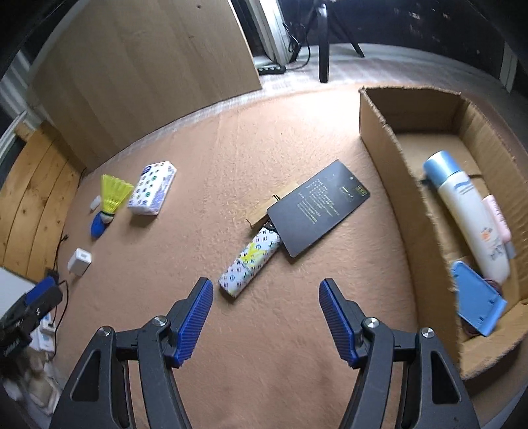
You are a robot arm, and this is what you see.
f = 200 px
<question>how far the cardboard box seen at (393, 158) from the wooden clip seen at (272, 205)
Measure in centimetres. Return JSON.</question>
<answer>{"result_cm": 11.9}</answer>
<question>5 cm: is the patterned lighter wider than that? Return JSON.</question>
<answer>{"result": false}</answer>
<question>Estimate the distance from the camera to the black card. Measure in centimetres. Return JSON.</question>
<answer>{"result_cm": 18.4}</answer>
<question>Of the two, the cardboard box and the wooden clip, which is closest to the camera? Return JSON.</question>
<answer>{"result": "cardboard box"}</answer>
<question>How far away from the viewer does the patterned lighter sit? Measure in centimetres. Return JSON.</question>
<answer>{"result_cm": 17.6}</answer>
